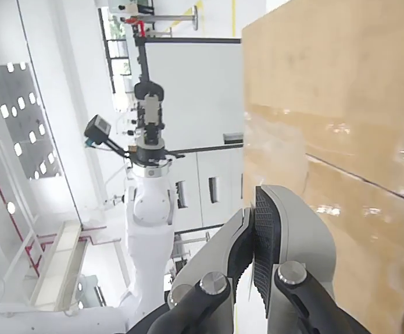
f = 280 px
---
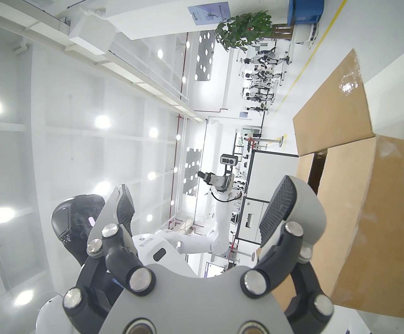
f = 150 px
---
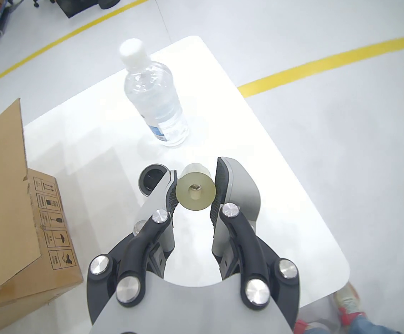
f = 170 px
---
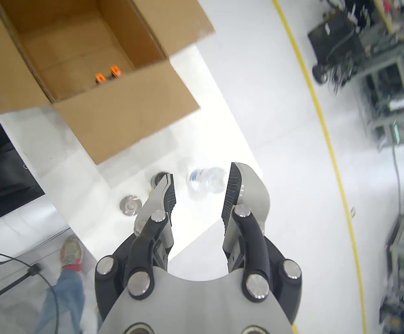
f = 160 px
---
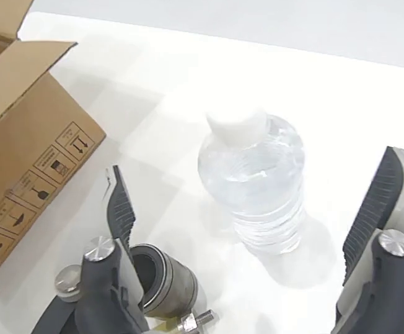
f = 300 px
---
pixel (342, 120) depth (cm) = 32.4
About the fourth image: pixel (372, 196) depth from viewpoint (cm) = 244.5
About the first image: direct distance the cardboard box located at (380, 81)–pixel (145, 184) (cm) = 53.1
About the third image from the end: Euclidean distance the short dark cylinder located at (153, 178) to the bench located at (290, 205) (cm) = 21.5
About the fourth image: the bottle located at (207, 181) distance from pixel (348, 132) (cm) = 291.8
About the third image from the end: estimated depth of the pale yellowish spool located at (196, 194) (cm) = 10.8
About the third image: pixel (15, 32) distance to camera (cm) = 197.7
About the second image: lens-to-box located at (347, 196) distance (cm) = 22.1
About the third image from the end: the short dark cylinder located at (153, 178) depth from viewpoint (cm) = 26.4
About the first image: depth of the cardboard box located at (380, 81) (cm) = 14.8
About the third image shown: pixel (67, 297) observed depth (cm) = 28.9
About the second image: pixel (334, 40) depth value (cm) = 179.3
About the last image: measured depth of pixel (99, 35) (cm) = 60.1
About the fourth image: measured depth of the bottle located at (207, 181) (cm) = 38.0
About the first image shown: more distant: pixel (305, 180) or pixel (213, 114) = pixel (213, 114)
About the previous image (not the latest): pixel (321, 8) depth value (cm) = 238.1
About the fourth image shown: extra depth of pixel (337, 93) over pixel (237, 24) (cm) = 75.5
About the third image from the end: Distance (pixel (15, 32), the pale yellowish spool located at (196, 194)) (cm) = 363.5
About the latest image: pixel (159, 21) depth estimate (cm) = 167.9
